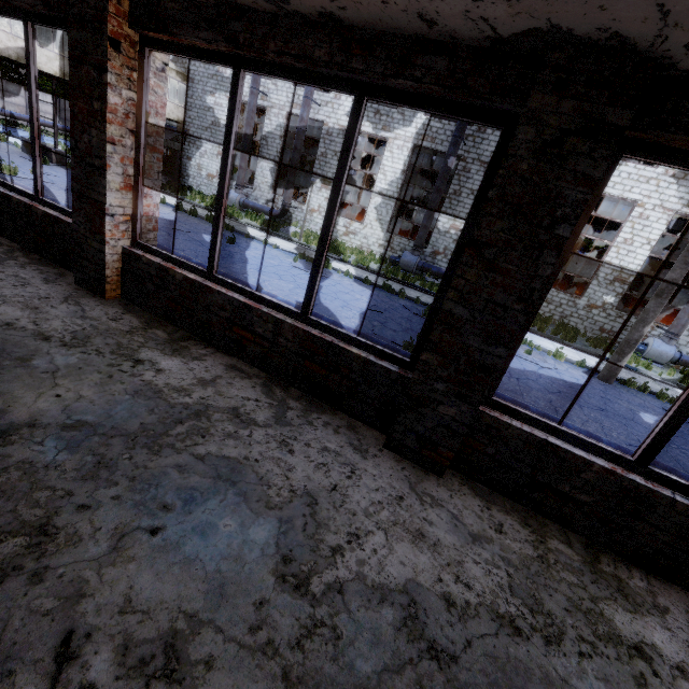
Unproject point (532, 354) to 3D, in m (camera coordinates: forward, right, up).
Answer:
(12.37, 6.74, -0.37)

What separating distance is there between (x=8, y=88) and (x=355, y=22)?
5064 centimetres

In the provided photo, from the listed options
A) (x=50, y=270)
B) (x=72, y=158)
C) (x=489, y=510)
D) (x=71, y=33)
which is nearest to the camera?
(x=489, y=510)

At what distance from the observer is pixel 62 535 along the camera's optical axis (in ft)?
6.10

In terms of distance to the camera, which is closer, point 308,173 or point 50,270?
point 50,270

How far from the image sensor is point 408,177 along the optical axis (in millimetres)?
37750

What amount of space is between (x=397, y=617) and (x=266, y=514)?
0.99 m

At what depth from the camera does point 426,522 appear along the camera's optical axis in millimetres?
2645

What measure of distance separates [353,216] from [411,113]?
25.0 ft

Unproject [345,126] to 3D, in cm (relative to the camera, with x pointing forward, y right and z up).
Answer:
(2152, 3, 1362)

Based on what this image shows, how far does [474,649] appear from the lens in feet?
6.34

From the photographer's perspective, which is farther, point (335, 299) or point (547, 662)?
point (335, 299)

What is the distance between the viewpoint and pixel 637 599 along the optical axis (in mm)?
2562

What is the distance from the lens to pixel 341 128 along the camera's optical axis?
21625mm

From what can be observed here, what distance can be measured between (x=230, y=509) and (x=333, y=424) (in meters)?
1.34

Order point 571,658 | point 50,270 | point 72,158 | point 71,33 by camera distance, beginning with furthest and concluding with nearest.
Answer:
1. point 50,270
2. point 72,158
3. point 71,33
4. point 571,658

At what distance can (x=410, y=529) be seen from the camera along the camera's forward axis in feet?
8.36

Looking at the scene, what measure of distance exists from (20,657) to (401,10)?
3.95 meters

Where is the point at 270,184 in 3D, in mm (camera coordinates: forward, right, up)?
(24547, -5255, 11391)

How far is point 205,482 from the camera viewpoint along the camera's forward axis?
240 centimetres

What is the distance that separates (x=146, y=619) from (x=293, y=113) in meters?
26.8

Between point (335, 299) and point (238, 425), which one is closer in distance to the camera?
point (238, 425)

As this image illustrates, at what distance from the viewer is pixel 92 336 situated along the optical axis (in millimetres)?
3598
